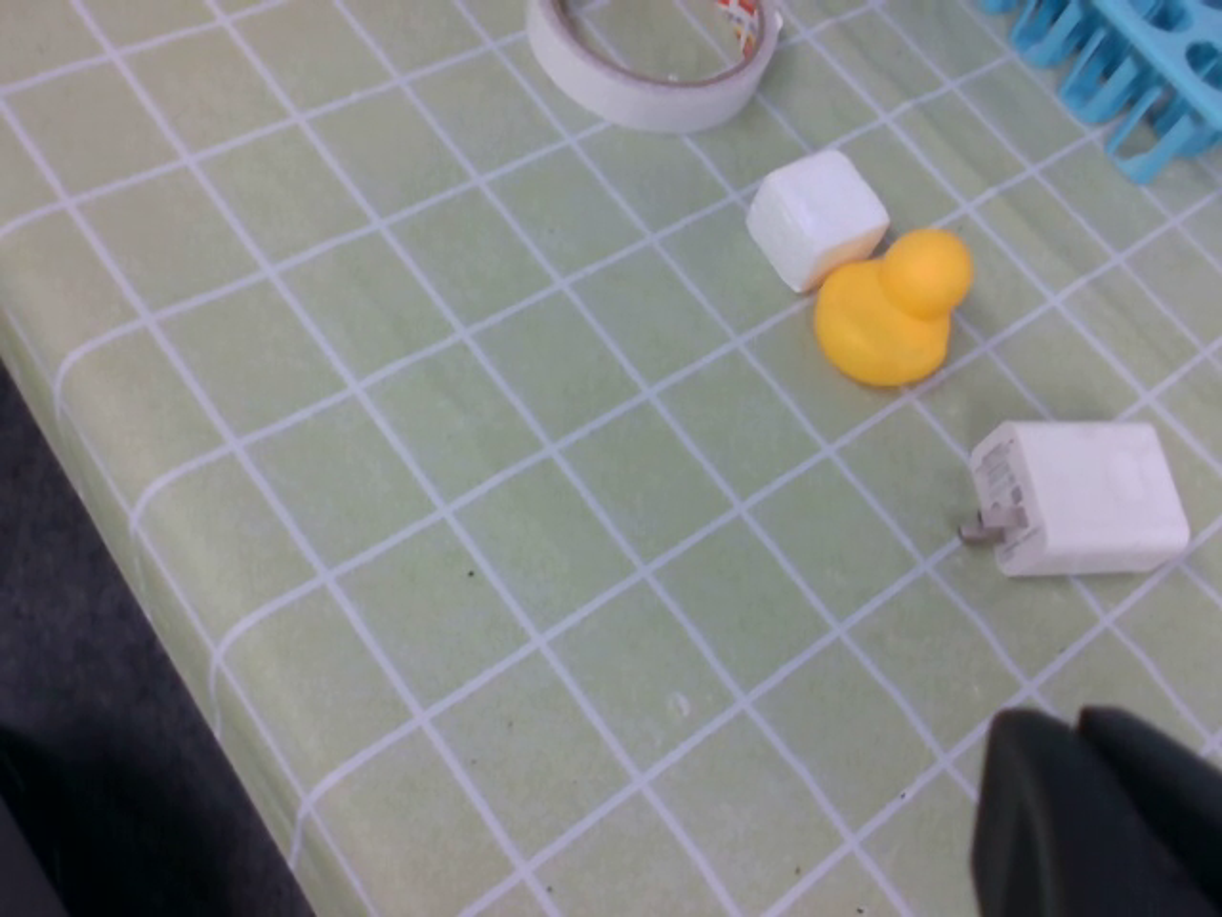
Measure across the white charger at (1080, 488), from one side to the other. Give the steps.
Actual size: about 5.0 cm
Edge pixels: (1080, 423), (1080, 574)
Apparent size = 574 - 423 = 151 px
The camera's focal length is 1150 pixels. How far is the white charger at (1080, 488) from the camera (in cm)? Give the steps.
Depth = focal length * actual size / apparent size = 1150 * 5.0 / 151 = 38.1 cm
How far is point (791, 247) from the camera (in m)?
0.411
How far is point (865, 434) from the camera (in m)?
0.400
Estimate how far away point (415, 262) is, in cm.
38.8
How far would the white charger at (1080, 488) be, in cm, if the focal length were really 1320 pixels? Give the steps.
Depth = focal length * actual size / apparent size = 1320 * 5.0 / 151 = 43.7 cm
